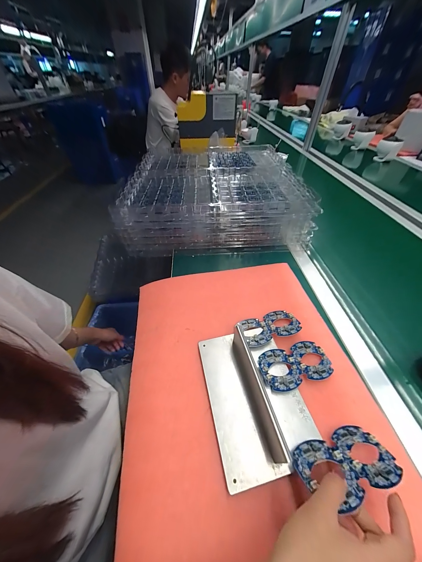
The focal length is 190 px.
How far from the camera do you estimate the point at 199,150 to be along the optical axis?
0.891 m

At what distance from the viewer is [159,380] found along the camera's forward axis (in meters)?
0.326

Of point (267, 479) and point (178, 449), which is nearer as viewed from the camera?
point (267, 479)

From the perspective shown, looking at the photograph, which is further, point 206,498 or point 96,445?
point 96,445

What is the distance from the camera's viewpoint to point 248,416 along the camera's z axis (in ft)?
0.934

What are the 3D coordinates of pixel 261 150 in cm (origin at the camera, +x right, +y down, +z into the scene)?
(23.3, -60.2, 89.3)

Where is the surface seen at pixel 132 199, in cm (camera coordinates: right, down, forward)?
(-24.0, -24.9, 59.2)

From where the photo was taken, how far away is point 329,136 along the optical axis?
1.941 m

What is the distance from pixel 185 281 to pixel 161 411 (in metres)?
0.270

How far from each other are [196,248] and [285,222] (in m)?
0.250

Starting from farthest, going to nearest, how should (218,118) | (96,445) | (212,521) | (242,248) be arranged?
(218,118) → (242,248) → (96,445) → (212,521)

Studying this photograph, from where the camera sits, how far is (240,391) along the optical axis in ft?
1.002

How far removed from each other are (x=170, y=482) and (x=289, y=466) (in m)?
0.154

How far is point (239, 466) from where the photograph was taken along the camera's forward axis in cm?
24.9

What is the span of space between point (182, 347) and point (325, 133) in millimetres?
2604

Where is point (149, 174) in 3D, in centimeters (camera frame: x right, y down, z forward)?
(-21.7, -37.7, 68.7)

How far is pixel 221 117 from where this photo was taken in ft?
3.743

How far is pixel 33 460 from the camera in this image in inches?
9.09

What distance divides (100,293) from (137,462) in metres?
0.888

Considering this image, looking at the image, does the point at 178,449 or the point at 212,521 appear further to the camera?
the point at 178,449

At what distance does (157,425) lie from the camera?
0.288 metres

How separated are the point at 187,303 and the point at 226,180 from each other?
47.0 centimetres

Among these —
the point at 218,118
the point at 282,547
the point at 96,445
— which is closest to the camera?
the point at 282,547
